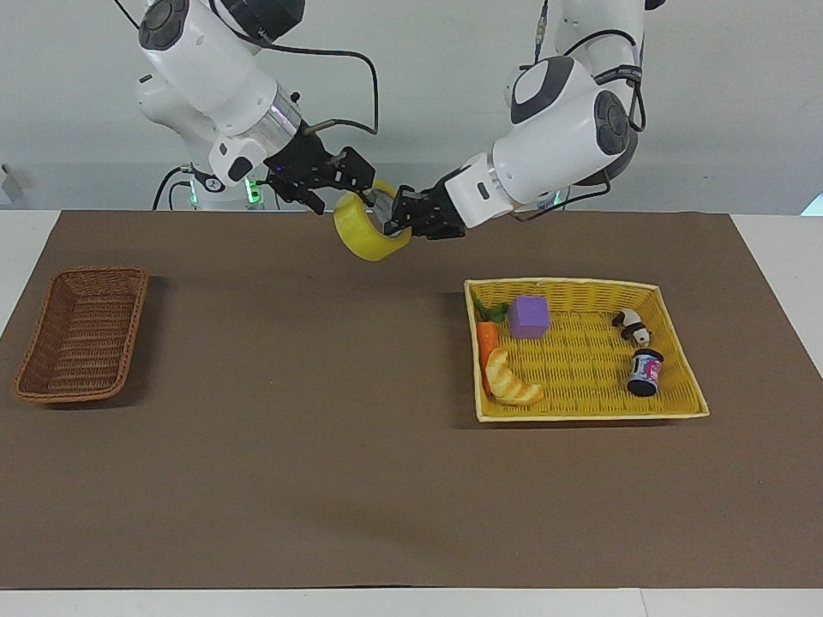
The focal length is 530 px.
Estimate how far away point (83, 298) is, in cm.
107.2
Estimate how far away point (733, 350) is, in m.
1.033
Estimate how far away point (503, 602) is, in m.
0.771
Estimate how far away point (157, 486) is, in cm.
86.4
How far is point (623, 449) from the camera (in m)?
0.906
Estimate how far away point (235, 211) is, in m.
1.371
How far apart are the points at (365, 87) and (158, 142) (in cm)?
75.0
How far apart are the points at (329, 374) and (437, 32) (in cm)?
111.7
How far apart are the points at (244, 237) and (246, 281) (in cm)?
13.2
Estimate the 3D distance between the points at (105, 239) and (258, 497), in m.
0.704
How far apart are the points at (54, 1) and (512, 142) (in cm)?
147.0
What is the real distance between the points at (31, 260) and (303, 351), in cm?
65.2
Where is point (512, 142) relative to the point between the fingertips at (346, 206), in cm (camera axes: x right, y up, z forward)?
19.8, 4.1, -16.5
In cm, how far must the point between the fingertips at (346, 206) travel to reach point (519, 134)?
27.1
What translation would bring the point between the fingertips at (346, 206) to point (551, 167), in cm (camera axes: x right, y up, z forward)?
23.2, 0.4, -19.9
